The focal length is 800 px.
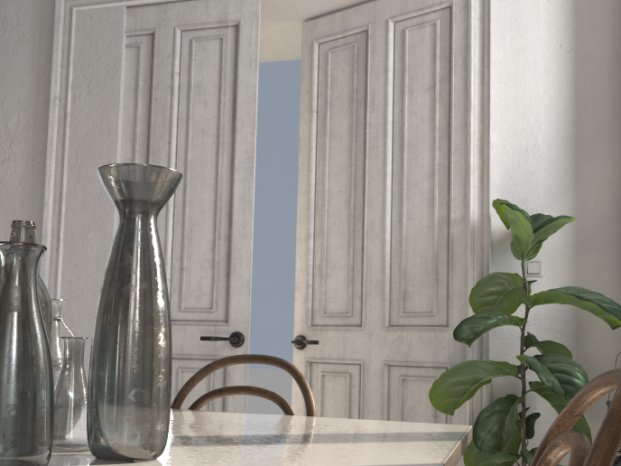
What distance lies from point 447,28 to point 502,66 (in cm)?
37

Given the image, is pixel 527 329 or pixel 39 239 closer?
pixel 527 329

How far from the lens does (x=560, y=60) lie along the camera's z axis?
151 inches

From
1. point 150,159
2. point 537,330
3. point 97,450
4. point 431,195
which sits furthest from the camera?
point 150,159

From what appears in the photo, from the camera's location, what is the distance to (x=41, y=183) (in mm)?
4440

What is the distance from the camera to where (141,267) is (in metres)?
1.03

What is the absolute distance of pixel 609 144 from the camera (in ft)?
12.2

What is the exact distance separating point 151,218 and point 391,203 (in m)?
3.13

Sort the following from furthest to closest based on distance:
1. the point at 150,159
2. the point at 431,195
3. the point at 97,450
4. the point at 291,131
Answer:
the point at 291,131 > the point at 150,159 > the point at 431,195 > the point at 97,450

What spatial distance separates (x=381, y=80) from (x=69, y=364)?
337 centimetres

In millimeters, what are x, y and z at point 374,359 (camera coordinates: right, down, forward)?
(321, 641, 4039)

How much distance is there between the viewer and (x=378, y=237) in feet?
13.5

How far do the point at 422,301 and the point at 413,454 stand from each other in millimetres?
2781

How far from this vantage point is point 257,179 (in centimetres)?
4539

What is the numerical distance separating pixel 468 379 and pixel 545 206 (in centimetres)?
89

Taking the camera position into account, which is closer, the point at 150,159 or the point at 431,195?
the point at 431,195

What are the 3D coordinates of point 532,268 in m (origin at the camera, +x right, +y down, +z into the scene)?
(1.01, 0.16, 3.71)

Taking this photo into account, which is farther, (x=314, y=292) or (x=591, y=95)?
(x=314, y=292)

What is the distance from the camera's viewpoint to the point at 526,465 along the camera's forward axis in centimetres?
359

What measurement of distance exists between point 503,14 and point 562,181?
2.81 feet

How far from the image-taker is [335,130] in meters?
4.42

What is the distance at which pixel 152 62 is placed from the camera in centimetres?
441

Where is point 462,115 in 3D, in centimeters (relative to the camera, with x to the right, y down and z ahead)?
(73, -56, 393)
